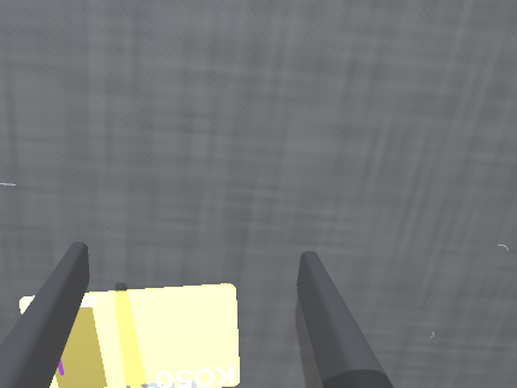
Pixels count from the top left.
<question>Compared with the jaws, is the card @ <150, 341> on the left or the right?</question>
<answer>Looks like left.</answer>
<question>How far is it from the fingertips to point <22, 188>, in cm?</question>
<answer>approx 7.0 centimetres</answer>
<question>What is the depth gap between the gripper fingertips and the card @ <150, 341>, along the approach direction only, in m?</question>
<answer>About 0.032 metres.</answer>
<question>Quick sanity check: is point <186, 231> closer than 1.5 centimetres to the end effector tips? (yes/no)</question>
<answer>No.</answer>
